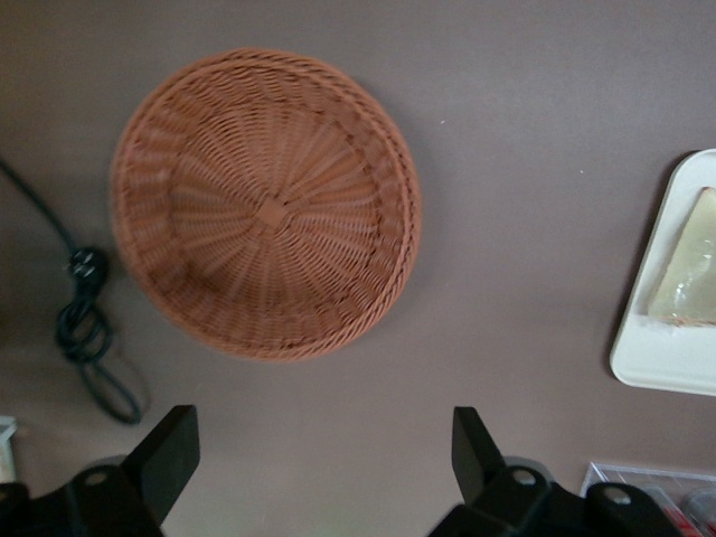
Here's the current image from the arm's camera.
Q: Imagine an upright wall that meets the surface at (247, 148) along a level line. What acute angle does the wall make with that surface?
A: 87°
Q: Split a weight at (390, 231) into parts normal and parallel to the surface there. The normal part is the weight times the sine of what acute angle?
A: 31°
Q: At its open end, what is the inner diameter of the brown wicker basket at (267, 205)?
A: 0.273 metres
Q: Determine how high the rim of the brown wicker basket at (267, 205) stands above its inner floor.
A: 0.044 metres
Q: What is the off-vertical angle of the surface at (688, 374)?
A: 89°
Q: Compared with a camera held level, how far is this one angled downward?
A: 73°
